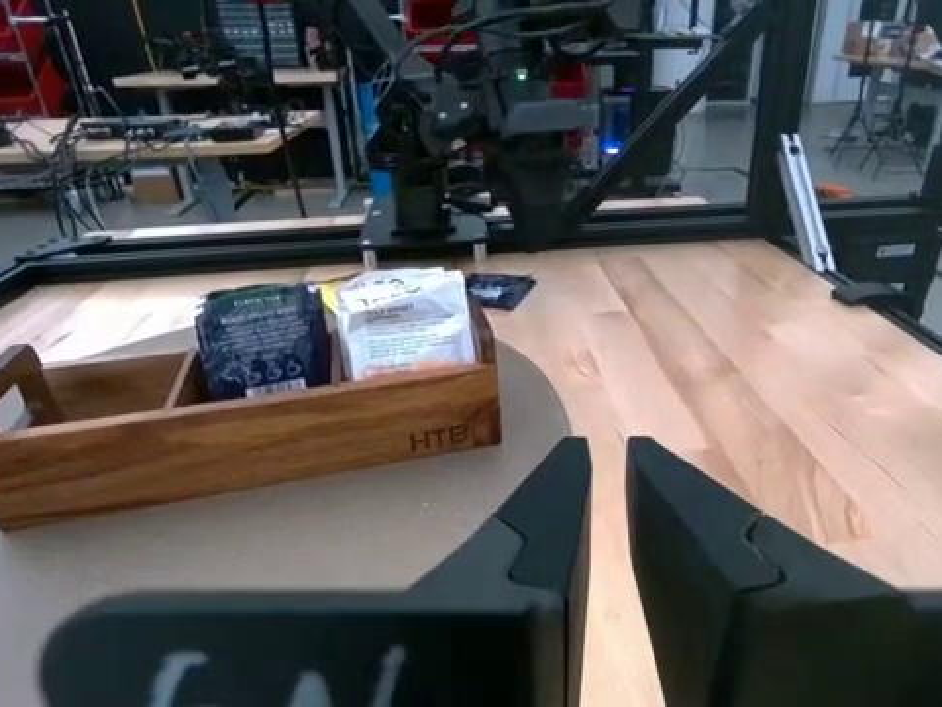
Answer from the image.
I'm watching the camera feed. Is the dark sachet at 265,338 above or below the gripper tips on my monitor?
The dark sachet at 265,338 appears above the gripper tips in the image.
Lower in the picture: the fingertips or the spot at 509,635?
The spot at 509,635 is lower in the picture.
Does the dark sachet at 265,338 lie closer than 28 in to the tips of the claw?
yep
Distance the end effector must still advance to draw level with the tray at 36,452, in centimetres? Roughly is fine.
The axial distance from the jaws to the tray at 36,452 is 15 cm.
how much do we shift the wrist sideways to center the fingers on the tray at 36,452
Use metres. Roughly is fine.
Lining my fingers up with the tray at 36,452 takes a sideways move of 0.24 m left.
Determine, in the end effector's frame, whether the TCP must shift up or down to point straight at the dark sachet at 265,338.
In the tool frame, the vertical direction toward the dark sachet at 265,338 is down.
